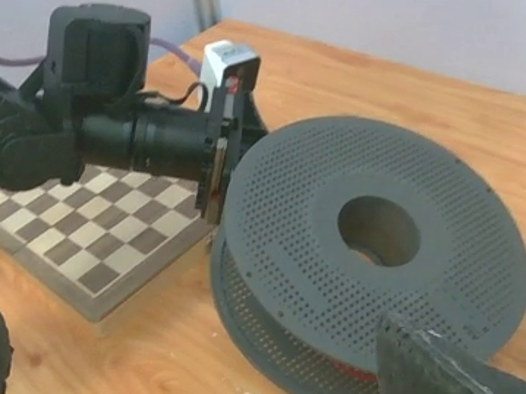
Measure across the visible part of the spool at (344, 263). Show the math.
Real size ≈ 19.9 cm
Opposite edges: (224, 326), (490, 189)
Size in the image = √((490 − 224)² + (326 − 189)²) = 299 px
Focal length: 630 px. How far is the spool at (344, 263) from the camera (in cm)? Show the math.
Depth = focal length × real size / size in the image = 630 × 19.9 / 299 = 41.9 cm
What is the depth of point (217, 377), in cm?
51.2
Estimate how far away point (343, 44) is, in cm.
87.3
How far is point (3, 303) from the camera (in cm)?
61.9
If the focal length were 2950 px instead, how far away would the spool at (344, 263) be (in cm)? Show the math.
Depth = focal length × real size / size in the image = 2950 × 19.9 / 299 = 196.3 cm
